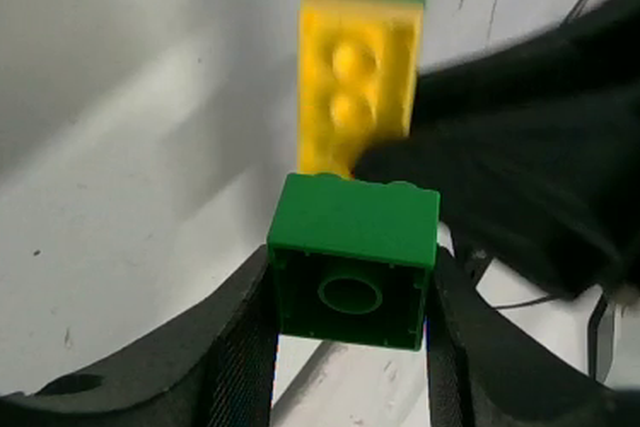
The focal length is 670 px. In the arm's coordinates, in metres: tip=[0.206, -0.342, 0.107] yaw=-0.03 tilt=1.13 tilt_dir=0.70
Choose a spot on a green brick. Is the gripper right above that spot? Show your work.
Green brick: at (350, 241)
Going straight down, the gripper lands at: (87, 193)
Gap right in the picture: about -0.021 m (as if seen from straight overhead; perspective puts the point's pixel right of the landing spot)
Gap up in the picture: about 0.012 m (as if seen from straight overhead; perspective puts the point's pixel below the landing spot)
Picture right, in the arm's axes = (cos(yaw), sin(yaw)) = (cos(-0.03), sin(-0.03)) = (1.000, -0.030)
Picture up, in the arm's axes = (-sin(yaw), cos(yaw)) = (0.030, 1.000)
Move = gap right * picture right + gap up * picture up = -0.021 * (1.000, -0.030) + 0.012 * (0.030, 1.000) = (-0.021, 0.013) m
Target = tip + move = (0.206, -0.342) + (-0.021, 0.013) = (0.185, -0.329) m
Distance to move = sqrt((-0.021)^2 + 0.013^2) = 0.025 m
Lined up (within 0.02 m)? 0.025 >= 0.02, so no
